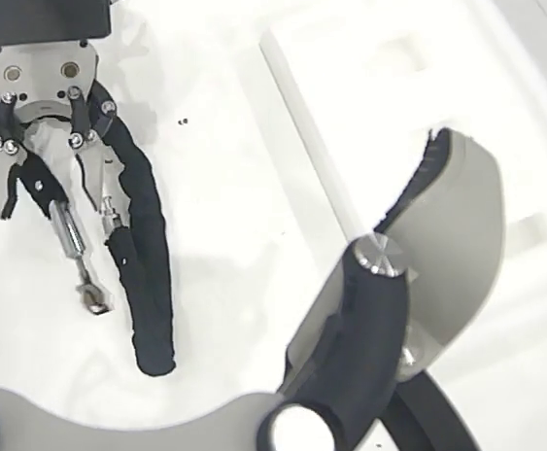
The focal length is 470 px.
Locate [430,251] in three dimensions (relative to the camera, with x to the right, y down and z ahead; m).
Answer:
(0.027, 0.004, 0.093)

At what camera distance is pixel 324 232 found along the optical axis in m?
0.444

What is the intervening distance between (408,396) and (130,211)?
295 millimetres

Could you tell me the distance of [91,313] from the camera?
0.401 m

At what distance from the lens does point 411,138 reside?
0.436m

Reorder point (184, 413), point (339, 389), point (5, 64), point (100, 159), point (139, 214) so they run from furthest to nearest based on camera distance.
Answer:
point (184, 413) → point (139, 214) → point (100, 159) → point (5, 64) → point (339, 389)

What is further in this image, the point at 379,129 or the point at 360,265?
the point at 379,129

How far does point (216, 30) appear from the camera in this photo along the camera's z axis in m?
0.448

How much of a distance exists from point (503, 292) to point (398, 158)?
0.129 metres

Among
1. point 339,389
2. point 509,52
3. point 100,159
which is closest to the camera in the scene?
point 339,389

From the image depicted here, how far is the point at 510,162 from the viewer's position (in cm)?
44.6

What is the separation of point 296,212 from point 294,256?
0.038 meters

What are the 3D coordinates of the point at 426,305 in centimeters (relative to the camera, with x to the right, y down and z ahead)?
(2.5, 1.3, 9.3)

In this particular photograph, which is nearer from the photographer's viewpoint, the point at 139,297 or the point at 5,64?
the point at 5,64

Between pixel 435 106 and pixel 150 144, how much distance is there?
260 millimetres

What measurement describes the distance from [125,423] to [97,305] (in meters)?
0.097

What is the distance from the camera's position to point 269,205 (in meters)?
0.438

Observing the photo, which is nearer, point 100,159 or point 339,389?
point 339,389

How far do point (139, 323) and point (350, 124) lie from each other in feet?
0.799

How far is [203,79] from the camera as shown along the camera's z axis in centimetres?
44.0

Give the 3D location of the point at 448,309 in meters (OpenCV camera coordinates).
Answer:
(0.029, 0.014, 0.094)

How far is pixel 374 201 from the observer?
0.422 meters

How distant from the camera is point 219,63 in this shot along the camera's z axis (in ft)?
1.459
